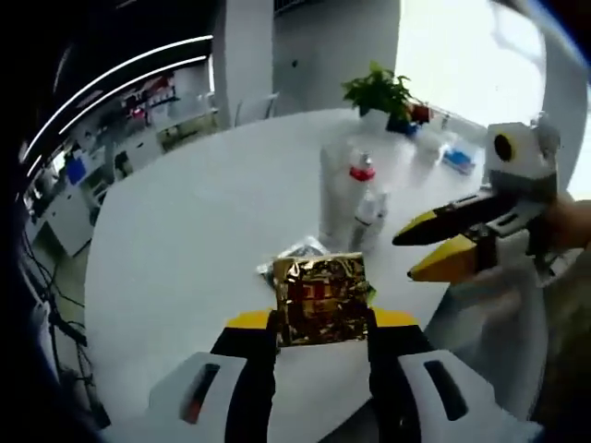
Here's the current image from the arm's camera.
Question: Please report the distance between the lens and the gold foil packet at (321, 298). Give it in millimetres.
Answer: About 123 millimetres.

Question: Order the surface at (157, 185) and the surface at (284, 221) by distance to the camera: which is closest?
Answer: The surface at (284, 221), it seems.

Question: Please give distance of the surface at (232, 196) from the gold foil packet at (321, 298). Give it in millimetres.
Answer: That's roughly 425 millimetres.

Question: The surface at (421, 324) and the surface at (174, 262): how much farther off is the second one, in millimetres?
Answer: 73 millimetres behind.

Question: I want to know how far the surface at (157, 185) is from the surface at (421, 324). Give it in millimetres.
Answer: Roughly 841 millimetres.

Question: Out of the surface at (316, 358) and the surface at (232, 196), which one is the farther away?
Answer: I think the surface at (232, 196).

